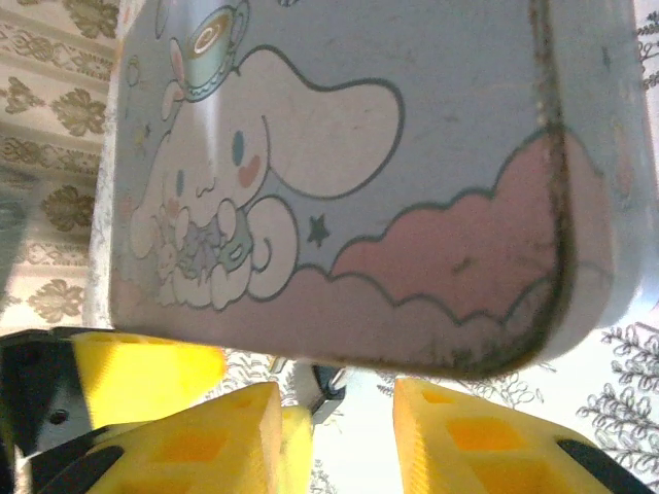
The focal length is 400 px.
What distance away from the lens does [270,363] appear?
8.07 inches

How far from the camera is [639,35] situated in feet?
0.315

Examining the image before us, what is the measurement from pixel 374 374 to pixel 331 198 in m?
0.106

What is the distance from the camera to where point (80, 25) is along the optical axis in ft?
1.863

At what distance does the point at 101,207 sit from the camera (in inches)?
20.08

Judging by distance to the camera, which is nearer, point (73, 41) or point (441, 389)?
point (441, 389)

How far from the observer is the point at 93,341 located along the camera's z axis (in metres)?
0.154

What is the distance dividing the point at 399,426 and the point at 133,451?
0.053 metres

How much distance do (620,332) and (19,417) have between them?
0.188 m

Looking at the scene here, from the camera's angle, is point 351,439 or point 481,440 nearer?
point 481,440

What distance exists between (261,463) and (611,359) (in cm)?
8.6

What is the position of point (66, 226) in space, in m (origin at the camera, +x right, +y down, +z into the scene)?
(-0.399, -0.030, 0.597)

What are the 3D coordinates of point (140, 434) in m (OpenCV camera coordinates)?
(-0.033, 0.032, 0.068)

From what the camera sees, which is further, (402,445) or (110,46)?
(110,46)

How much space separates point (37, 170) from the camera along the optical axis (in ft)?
1.848

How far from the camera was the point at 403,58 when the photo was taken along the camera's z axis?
0.057 meters

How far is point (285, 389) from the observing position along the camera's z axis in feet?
0.637

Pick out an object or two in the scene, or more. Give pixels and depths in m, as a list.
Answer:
- pale tin (340, 175): 0.065 m
